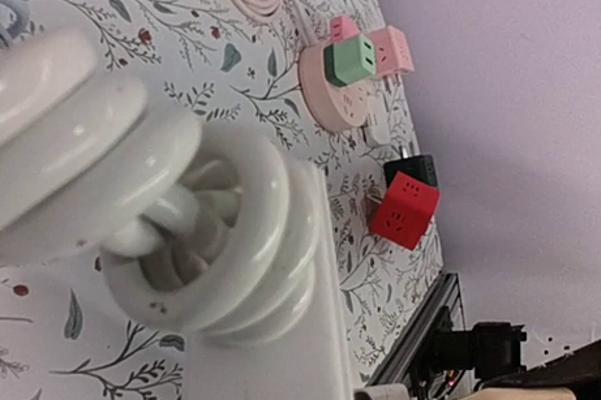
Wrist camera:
Operator: How far should the jaws open to grab the red plug @ (x=407, y=211)? Tell me briefly.
Robot: Something like 5.7 cm.
Operator: Pick the nearer of the green cube @ (x=355, y=56) and the pink cube @ (x=389, y=42). Answer in a sentence.
Robot: The green cube is closer.
Operator: Tell me how far into the scene the red plug @ (x=407, y=211) sits, measured from the camera. Answer in a sentence.
Robot: The red plug @ (x=407, y=211) sits about 48.0 cm away.
